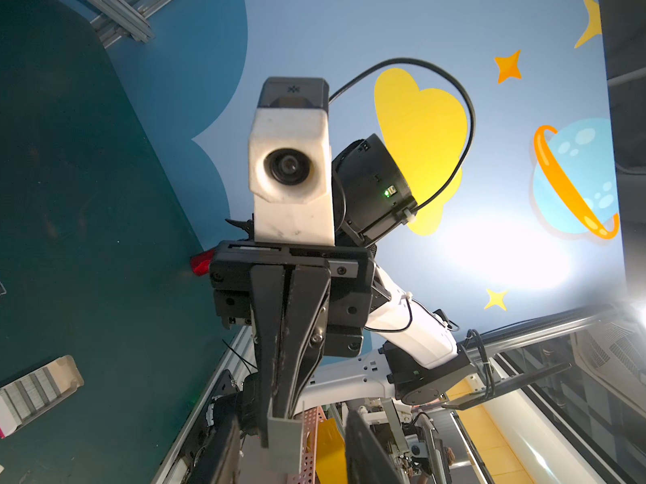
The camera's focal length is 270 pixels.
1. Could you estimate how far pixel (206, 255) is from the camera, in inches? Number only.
22.7
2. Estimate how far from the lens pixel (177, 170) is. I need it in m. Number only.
0.631
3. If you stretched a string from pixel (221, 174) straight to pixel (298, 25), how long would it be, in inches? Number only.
13.1
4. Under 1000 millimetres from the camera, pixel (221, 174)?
Yes.
